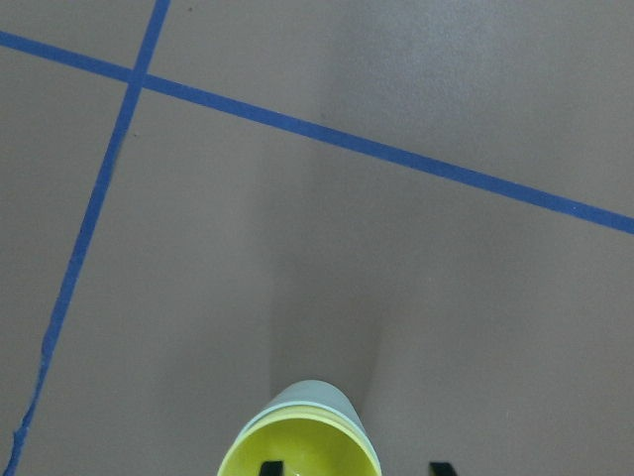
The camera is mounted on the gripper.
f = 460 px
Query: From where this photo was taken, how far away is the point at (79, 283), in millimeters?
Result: 314 millimeters
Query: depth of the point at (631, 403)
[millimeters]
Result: 296 millimeters
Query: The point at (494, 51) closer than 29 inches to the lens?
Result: yes
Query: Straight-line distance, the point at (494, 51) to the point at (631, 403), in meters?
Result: 0.250 meters
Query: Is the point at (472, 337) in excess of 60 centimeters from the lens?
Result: no
